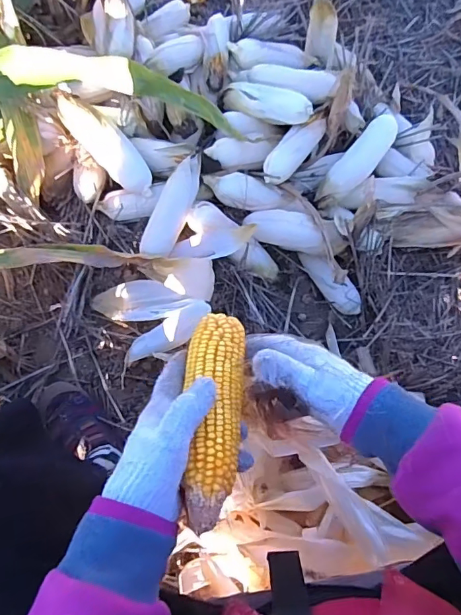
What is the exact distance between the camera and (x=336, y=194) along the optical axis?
2.923 feet

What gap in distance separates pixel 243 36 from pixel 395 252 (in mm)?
576

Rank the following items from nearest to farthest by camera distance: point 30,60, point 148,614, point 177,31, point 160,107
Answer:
point 148,614 → point 30,60 → point 160,107 → point 177,31

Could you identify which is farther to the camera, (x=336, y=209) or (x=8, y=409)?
(x=336, y=209)

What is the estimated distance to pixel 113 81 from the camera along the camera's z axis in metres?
0.864

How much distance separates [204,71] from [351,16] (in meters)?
0.401

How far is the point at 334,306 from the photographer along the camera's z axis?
888mm

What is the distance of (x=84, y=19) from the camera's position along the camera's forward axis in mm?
899

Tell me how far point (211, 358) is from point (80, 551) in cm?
18.4

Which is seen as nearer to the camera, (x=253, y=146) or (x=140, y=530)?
(x=140, y=530)

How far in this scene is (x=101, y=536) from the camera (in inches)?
12.61

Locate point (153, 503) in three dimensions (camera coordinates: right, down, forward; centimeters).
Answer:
(-5.8, 14.7, 34.5)

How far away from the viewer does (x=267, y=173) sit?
862mm

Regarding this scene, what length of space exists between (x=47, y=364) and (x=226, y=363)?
0.510 m

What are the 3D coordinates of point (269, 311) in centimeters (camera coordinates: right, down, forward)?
(7.3, 0.7, 86.7)

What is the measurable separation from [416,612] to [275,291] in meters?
0.588

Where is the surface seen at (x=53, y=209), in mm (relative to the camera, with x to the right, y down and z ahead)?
(-345, -192, 897)

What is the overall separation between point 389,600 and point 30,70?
2.972ft

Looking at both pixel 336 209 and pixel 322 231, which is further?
pixel 336 209

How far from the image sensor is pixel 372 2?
1.108m

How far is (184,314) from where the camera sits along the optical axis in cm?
76.2

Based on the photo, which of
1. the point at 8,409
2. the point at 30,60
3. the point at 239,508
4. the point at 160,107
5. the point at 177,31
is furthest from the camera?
the point at 177,31

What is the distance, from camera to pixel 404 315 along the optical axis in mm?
858
